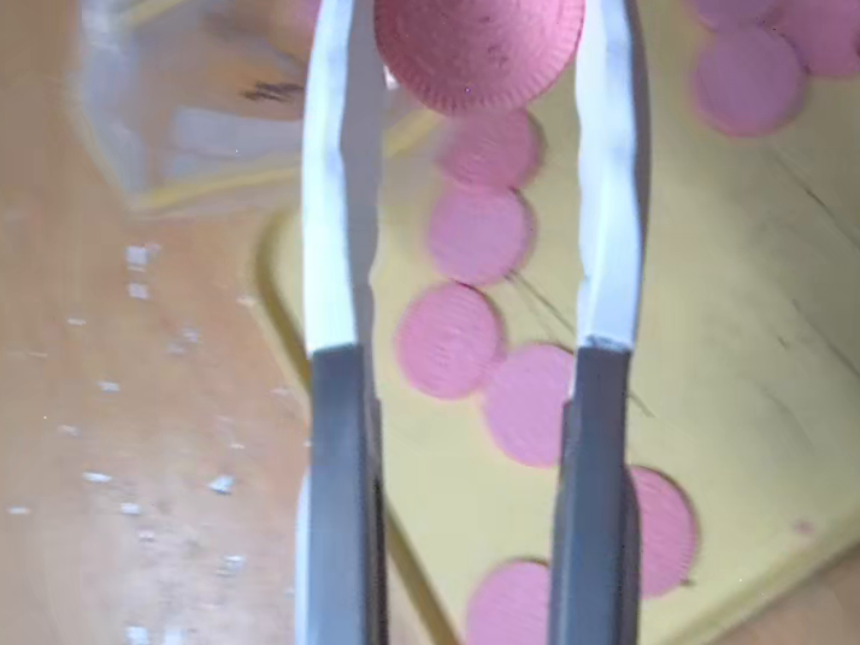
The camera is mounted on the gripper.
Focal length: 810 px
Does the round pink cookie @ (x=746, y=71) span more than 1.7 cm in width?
yes
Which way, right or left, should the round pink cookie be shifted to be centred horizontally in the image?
left
